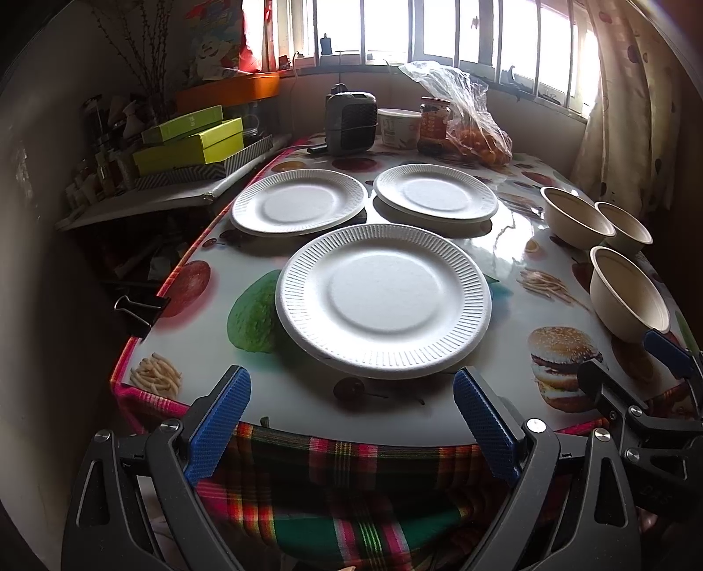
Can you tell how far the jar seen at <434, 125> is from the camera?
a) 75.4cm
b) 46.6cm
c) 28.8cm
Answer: b
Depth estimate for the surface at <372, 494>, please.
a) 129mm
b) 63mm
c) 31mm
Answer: a
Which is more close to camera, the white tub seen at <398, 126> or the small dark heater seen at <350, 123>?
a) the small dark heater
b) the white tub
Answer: a
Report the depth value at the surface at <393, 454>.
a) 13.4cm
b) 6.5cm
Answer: a
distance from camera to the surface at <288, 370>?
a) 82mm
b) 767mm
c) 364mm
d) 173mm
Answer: d
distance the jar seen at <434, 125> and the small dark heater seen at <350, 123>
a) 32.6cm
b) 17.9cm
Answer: b
